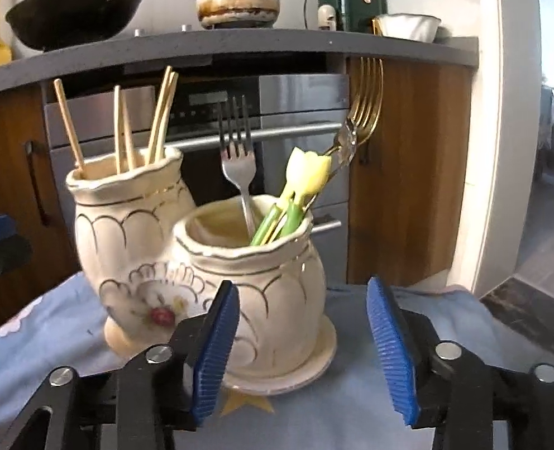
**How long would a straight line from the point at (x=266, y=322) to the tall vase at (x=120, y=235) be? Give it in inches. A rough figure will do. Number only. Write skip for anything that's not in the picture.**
4

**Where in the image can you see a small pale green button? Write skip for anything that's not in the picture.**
skip

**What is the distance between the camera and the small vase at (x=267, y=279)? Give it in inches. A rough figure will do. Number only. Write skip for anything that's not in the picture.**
7

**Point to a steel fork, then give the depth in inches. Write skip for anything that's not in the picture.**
(x=236, y=157), 10 inches

